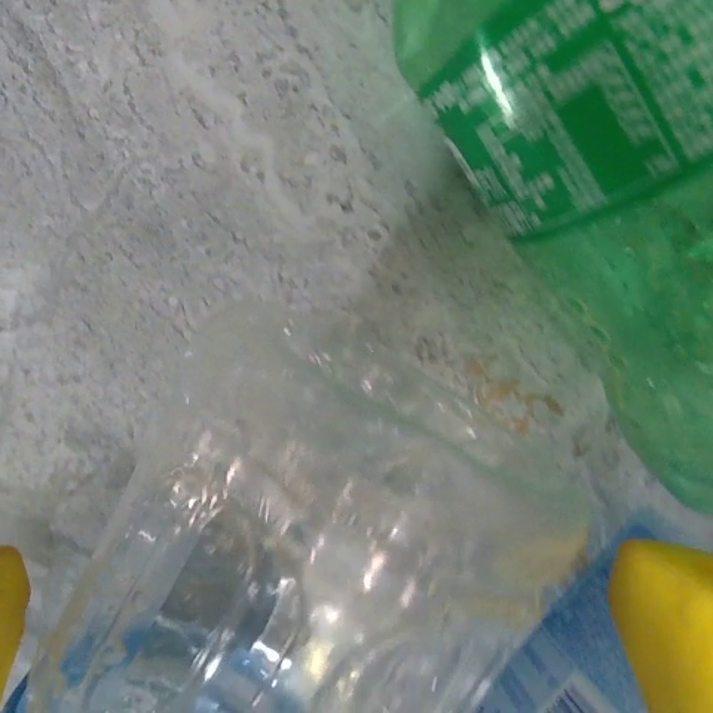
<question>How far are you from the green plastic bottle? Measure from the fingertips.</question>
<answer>77 mm</answer>
